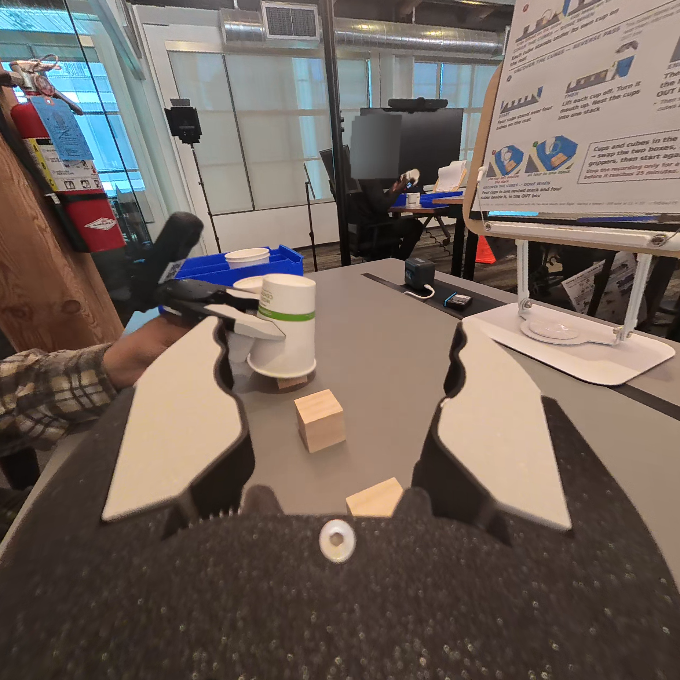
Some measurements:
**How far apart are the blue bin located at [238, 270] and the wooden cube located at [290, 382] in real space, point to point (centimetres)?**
30 cm

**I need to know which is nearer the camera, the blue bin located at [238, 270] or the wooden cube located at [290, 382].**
the wooden cube

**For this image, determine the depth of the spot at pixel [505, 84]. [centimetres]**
40 cm

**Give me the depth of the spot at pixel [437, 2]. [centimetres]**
402 cm

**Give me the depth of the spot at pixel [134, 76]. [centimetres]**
355 cm

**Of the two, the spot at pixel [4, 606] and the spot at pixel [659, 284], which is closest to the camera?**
the spot at pixel [4, 606]

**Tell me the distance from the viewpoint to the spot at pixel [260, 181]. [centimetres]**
482 cm

